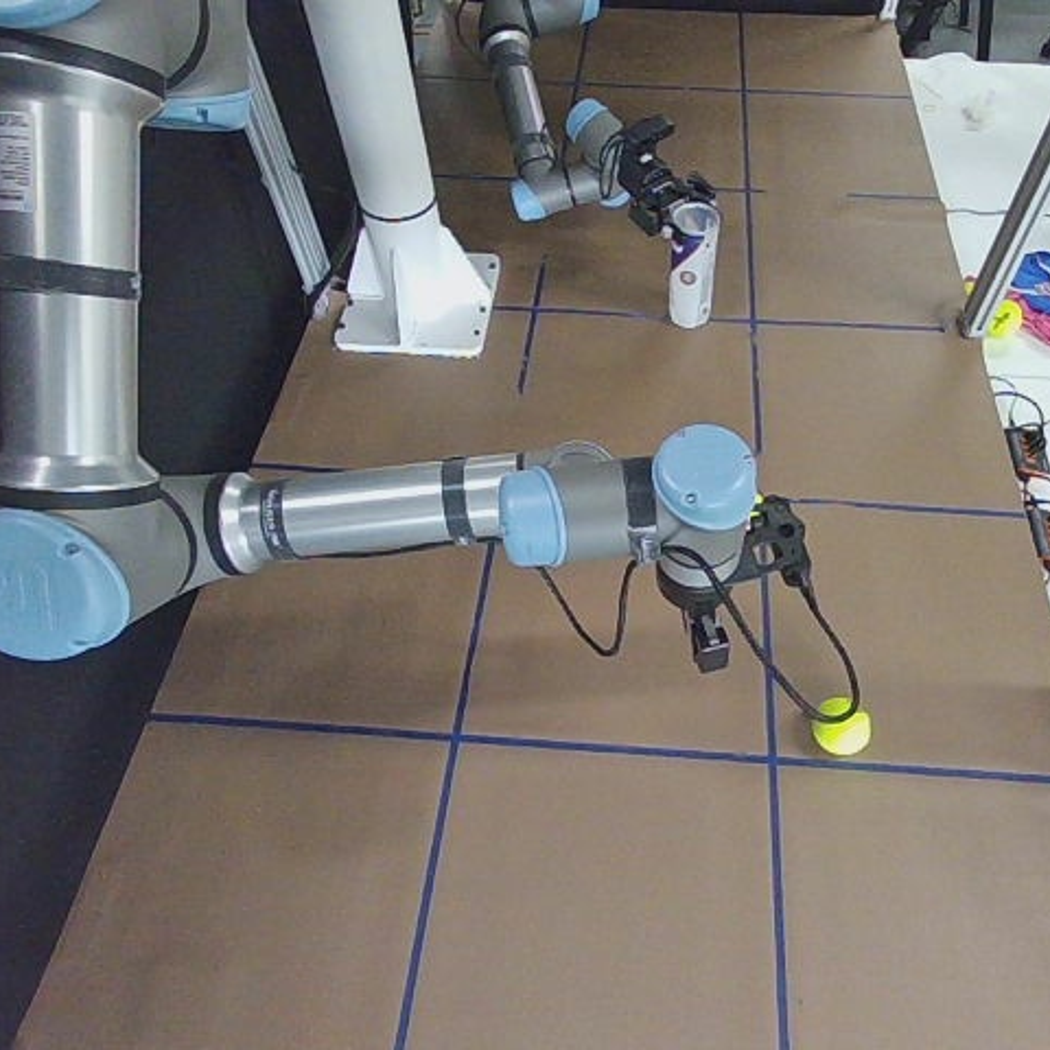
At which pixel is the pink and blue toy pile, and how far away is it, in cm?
(1048, 309), 160.5 cm
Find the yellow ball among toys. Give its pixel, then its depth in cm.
(1005, 320), 154.7 cm
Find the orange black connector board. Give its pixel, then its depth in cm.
(1048, 512), 129.9 cm
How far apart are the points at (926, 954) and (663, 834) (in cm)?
30.9
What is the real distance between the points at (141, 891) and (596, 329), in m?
1.056
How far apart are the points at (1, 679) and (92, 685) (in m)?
0.180
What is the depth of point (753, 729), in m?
1.028
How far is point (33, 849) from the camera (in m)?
0.989
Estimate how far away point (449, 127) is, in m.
1.827
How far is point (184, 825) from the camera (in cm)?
96.1
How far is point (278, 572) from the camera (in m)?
1.162
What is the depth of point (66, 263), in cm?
54.8
